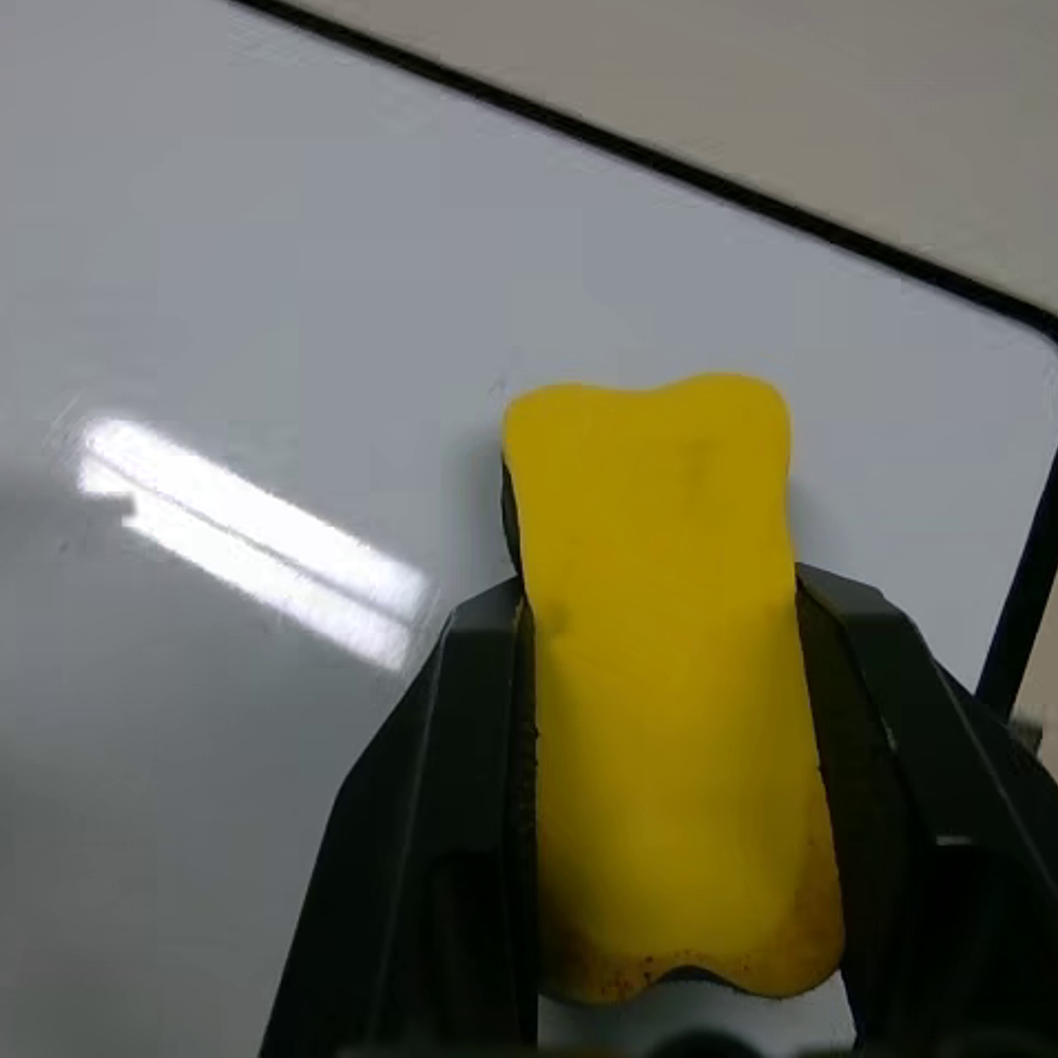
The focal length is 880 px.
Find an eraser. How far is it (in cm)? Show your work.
Pixel: (665, 660)
Edges: (652, 389), (695, 968)
Size in the image = √((695 - 652)² + (968 - 389)²) = 581 px
Physical size ≈ 6.3 cm
Distance from the camera = focal length × physical size / size in the image = 880 × 6.3 / 581 = 9.5 cm
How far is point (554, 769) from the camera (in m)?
0.09
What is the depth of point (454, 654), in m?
0.08
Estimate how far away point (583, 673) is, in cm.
9.1
